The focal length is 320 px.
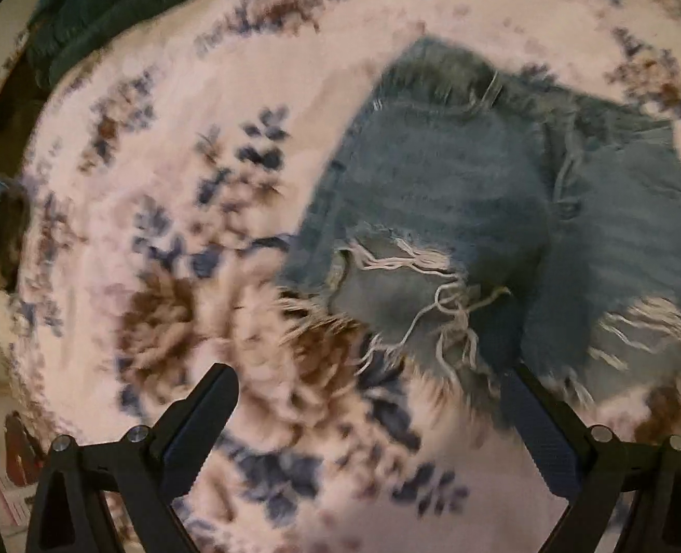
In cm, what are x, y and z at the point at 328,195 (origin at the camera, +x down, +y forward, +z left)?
(-7.3, 28.1, 1.1)

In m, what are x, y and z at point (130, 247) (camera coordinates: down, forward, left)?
(-0.034, 0.330, 0.261)

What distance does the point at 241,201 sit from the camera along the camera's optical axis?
29.5 centimetres

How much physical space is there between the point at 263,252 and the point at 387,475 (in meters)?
0.233

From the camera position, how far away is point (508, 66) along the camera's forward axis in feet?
0.856

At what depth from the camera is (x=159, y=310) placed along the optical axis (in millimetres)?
304

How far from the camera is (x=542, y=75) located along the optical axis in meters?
0.254

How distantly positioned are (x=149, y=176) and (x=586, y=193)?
491 millimetres

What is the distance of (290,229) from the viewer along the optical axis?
28.5 centimetres

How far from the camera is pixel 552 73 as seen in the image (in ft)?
0.827

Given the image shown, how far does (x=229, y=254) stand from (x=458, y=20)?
0.382m

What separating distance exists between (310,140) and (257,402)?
0.827 feet

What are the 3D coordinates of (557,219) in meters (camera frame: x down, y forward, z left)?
(-0.052, 0.243, -0.201)

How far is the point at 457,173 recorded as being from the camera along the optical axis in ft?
0.855

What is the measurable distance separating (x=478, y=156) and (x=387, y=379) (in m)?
0.216

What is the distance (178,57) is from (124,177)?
196 mm

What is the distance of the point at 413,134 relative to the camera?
27.2cm

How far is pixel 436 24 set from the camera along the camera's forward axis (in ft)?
0.904
